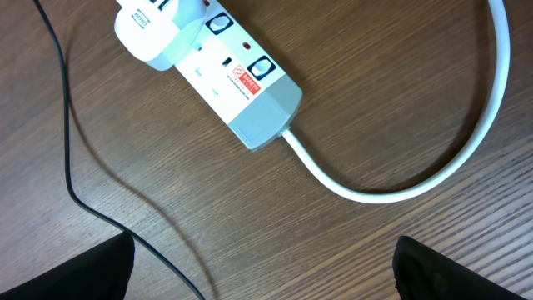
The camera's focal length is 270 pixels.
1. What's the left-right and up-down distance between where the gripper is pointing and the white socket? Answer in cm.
1.9 cm left, 3.4 cm up
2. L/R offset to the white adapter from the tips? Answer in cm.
8.2 cm left
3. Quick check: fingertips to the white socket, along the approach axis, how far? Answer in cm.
15.3 cm
